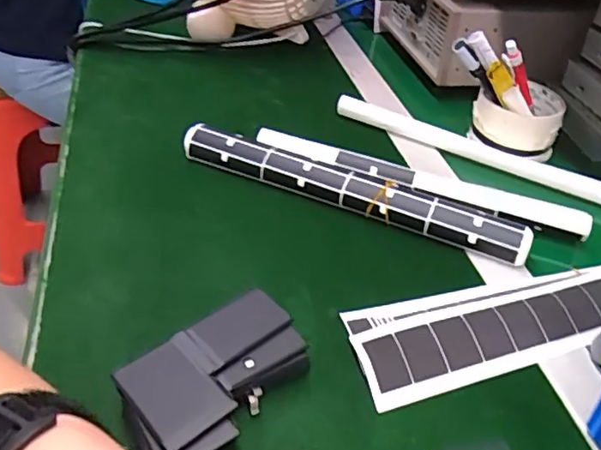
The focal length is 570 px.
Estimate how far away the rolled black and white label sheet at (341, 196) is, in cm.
46.6
